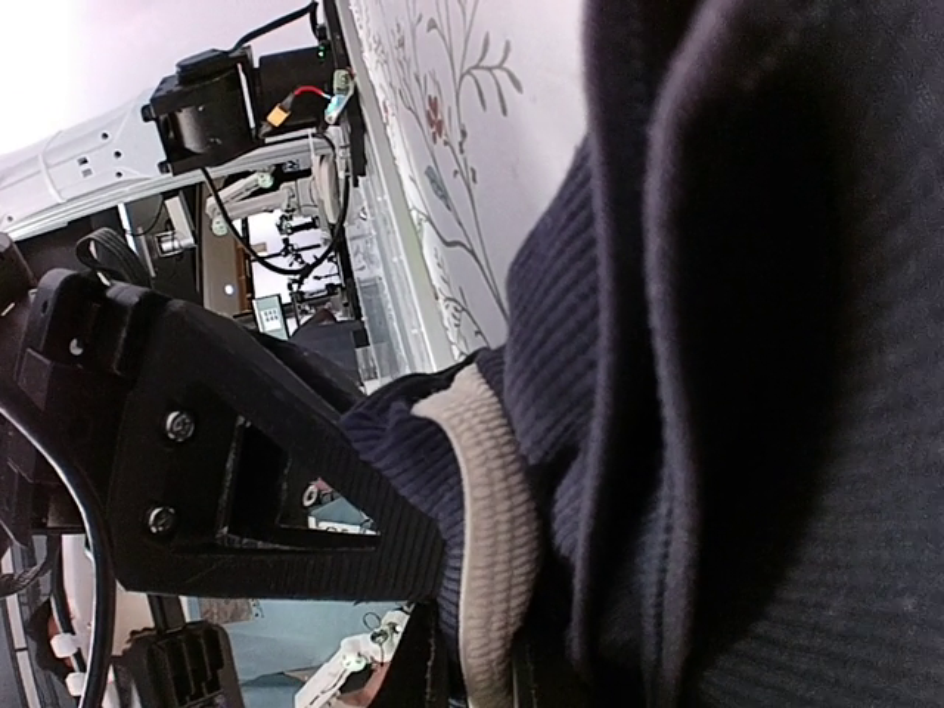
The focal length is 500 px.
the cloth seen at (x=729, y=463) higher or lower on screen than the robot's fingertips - Higher.
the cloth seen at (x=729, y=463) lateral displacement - Right 1.0 in.
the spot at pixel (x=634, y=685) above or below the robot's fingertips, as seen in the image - Below.
